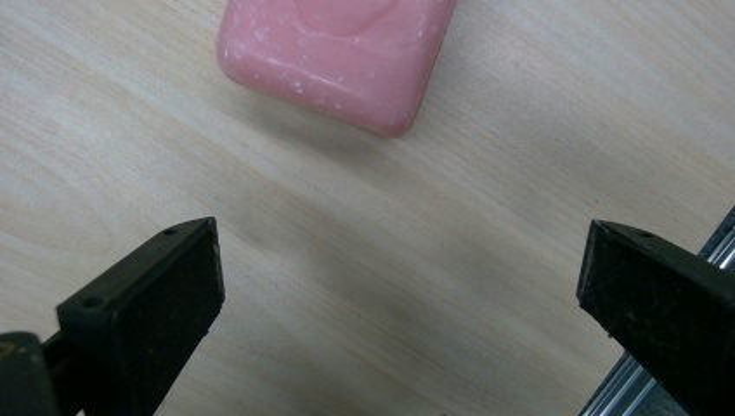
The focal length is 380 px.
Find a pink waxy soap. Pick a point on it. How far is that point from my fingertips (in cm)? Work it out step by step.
Where the fingertips would meet: pixel (396, 229), depth ≈ 11.2 cm
Pink waxy soap: pixel (338, 56), depth ≈ 9.0 cm
Forward = object depth - fingertip depth = 9.0 - 11.2 = -2.2 cm
Right of the fingertips ≈ -1.6 cm
Down from the fingertips ≈ -4.3 cm
Straight-line distance = √(forward² + right² + down²) = √((-2.2)² + (-1.6)² + (-4.3)²) = 5.1 cm
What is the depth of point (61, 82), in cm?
11.8
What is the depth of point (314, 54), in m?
0.09
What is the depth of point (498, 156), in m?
0.12
